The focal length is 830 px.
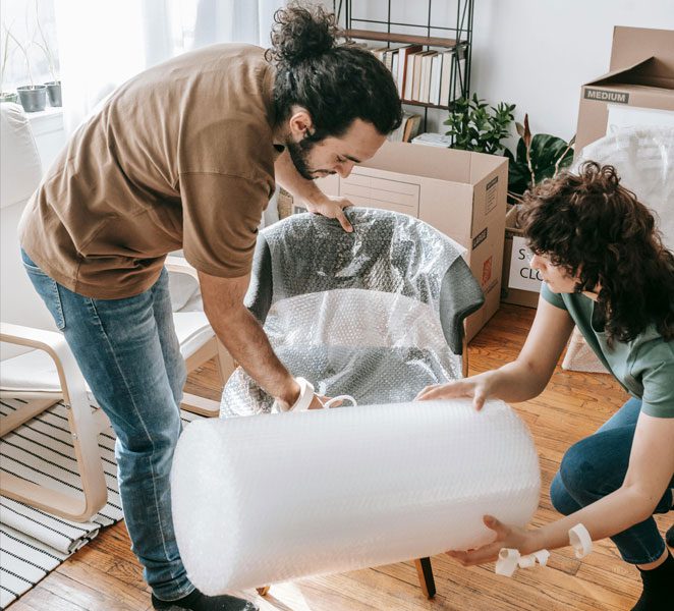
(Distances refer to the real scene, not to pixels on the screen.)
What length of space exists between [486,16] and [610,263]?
2.23 metres

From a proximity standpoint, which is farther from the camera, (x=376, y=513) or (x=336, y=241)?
(x=336, y=241)

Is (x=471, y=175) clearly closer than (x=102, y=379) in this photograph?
No

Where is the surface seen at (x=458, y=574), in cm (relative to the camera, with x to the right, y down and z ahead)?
(26, 58, 177)

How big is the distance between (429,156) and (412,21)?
0.90 meters

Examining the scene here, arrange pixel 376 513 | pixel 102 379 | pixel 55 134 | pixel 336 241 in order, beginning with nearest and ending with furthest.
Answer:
pixel 376 513 < pixel 102 379 < pixel 336 241 < pixel 55 134

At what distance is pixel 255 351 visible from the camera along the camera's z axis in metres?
1.41

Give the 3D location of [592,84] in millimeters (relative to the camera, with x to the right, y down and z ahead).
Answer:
(772, -670, 2500)

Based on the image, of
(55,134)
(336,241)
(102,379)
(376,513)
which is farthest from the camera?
(55,134)

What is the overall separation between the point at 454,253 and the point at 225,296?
0.65 m

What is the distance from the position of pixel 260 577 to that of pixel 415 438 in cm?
29

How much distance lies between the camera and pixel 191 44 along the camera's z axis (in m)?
2.70

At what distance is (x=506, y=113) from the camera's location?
10.2 feet

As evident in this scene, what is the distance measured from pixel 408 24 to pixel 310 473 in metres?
2.63

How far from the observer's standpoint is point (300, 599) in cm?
172

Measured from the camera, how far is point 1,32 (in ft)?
7.92

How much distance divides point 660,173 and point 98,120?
1.56 m

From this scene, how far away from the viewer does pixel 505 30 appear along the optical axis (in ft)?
10.5

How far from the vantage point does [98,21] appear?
226 cm

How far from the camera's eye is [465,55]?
3.21 meters

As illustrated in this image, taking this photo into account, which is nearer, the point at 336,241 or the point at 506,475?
the point at 506,475

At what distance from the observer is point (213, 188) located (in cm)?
118

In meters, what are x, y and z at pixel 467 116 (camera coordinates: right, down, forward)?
(0.49, -0.71, 3.10)
